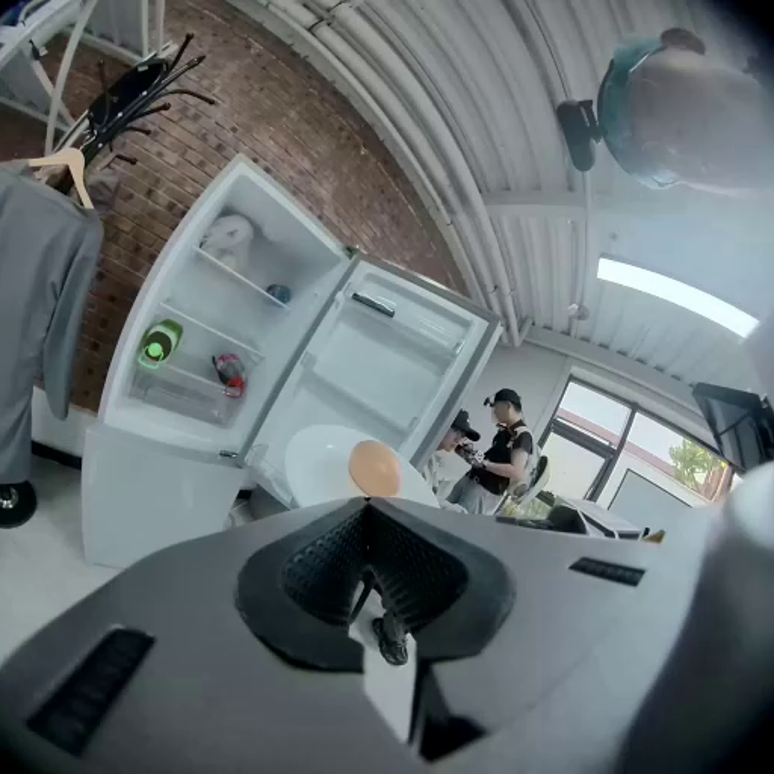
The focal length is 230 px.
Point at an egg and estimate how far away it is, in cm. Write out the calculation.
Location: (374, 463)
Opposite edges: (349, 468), (399, 468)
Span in the image = 399 − 349 = 50 px
Real span ≈ 4.3 cm
Depth = focal length × real span ÷ span in the image = 230 × 4.3 ÷ 50 = 19.8 cm
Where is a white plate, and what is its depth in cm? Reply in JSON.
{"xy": [319, 449], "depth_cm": 20.1}
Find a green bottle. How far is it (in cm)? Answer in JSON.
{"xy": [162, 339], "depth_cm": 52.3}
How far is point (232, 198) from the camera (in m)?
0.540
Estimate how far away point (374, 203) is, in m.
1.215
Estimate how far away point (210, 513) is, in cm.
66.7
